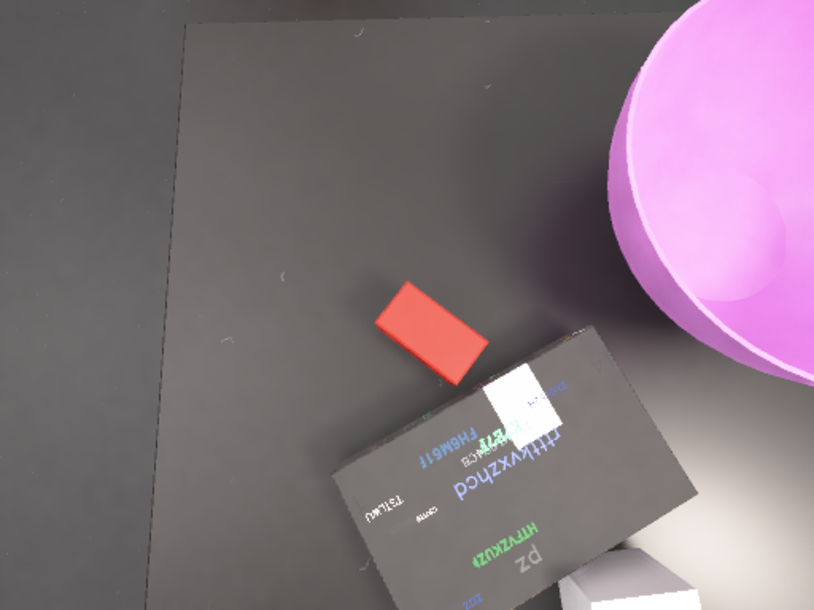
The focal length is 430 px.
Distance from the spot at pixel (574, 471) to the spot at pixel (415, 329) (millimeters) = 120 millimetres
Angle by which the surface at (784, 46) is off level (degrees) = 65 degrees
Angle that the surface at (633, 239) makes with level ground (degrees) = 80 degrees
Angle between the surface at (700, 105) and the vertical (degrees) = 39 degrees
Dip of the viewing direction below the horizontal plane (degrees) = 80 degrees
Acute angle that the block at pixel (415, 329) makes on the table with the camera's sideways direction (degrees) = 38 degrees
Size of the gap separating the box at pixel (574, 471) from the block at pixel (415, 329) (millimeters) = 9 millimetres
